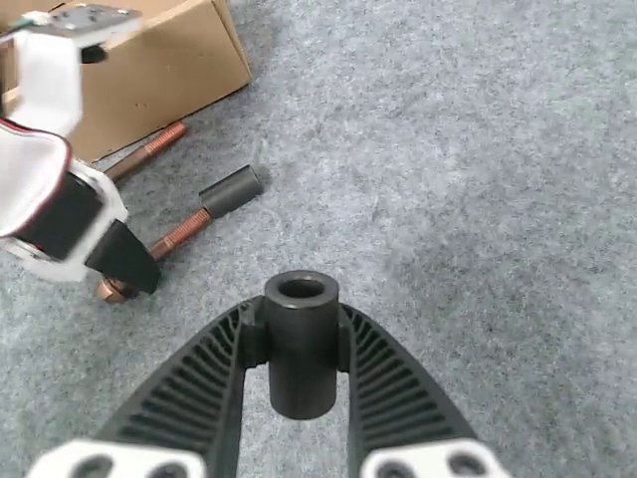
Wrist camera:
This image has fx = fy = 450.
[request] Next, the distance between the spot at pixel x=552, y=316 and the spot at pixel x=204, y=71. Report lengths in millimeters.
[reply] I'd say 241 mm.
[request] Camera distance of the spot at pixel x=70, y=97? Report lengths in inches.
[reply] That's 7.4 in.
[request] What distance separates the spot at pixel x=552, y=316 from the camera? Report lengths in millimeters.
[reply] Close to 210 mm.
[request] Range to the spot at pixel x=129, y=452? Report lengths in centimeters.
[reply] 7.3 cm or so.
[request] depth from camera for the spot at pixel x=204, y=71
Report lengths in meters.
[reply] Somewhere near 0.281 m.
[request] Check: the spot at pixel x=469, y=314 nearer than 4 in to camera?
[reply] No
